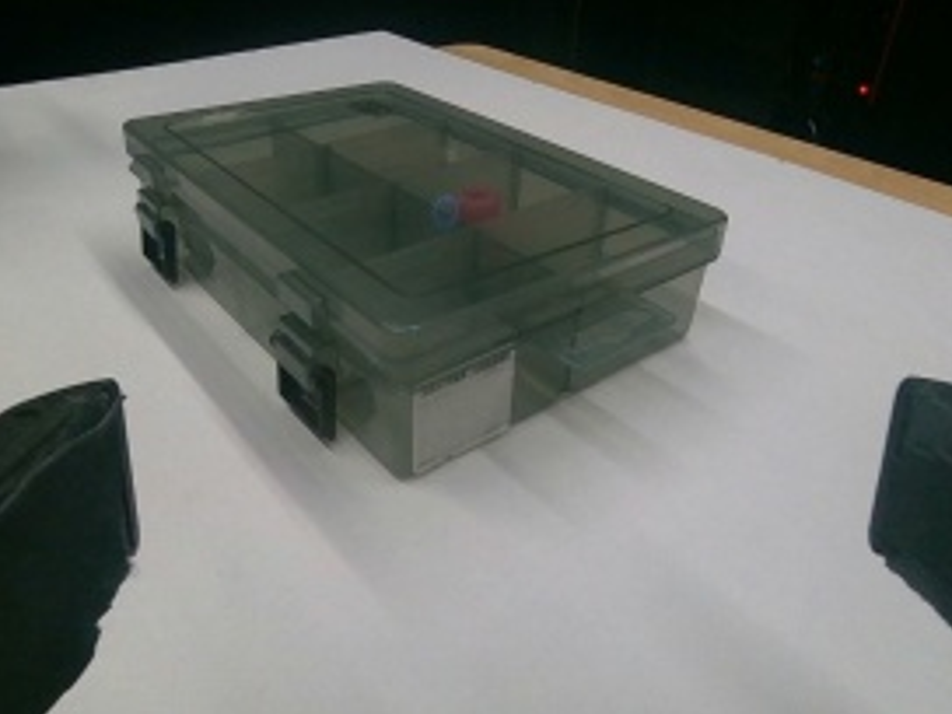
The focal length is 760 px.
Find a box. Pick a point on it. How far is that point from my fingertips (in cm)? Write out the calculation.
Where the fingertips would meet: pixel (492, 397), depth ≈ 11.2 cm
Box: pixel (519, 292), depth ≈ 19.8 cm
Ahead = object depth - fingertip depth = 19.8 - 11.2 = 8.6 cm
Right of the fingertips ≈ 1.4 cm
Down from the fingertips ≈ -2.2 cm
Total distance = √(ahead² + right² + down²) = √(8.6² + 1.4² + (-2.2)²) = 9.0 cm
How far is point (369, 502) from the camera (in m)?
0.203
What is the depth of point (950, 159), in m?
1.640
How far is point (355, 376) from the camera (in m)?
0.202
